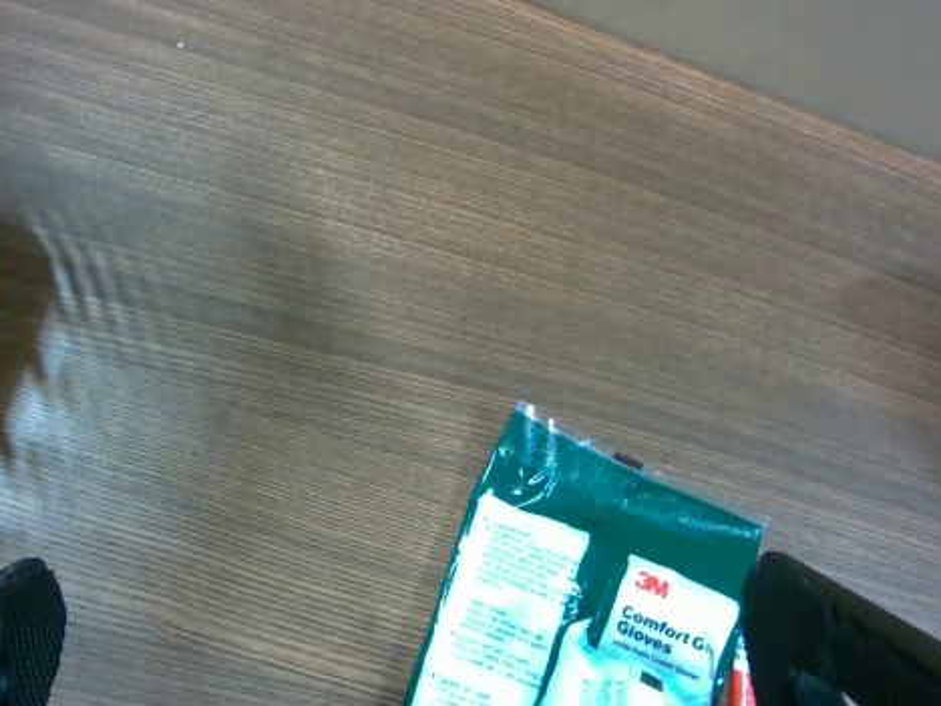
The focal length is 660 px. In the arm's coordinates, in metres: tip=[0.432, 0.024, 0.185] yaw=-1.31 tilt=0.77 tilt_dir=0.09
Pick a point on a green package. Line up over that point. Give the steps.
Green package: at (584, 630)
Where the gripper would land: (324, 575)
Offset right in the picture ~ 0.111 m
Offset up in the picture ~ -0.021 m
Picture right, in the arm's axes = (cos(yaw), sin(yaw)) = (cos(-1.31), sin(-1.31)) = (0.258, -0.966)
Picture up, in the arm's axes = (-sin(yaw), cos(yaw)) = (0.966, 0.258)
Move = offset right * picture right + offset up * picture up = 0.111 * (0.258, -0.966) + (-0.021) * (0.966, 0.258) = (0.008, -0.113) m
Target = tip + move = (0.432, 0.024) + (0.008, -0.113) = (0.440, -0.089) m
Distance to move = sqrt(0.008**2 + (-0.113)**2) = 0.113 m
Lined up already (within 0.02 m)? 0.113 >= 0.02, so no
